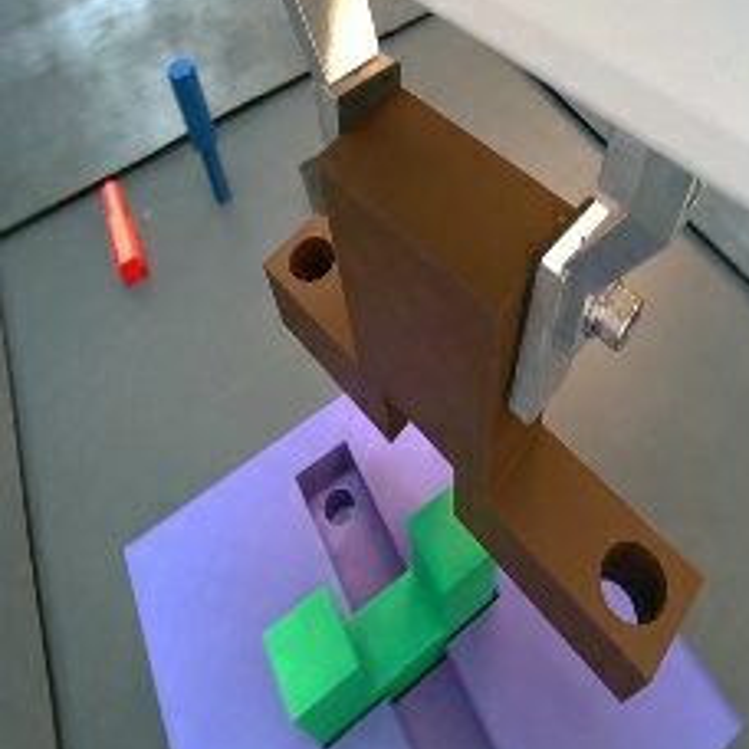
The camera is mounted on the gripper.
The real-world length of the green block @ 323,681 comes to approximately 5.6 cm.
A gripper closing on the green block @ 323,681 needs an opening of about 3.0 cm.
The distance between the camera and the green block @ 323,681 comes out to 20.2 cm.
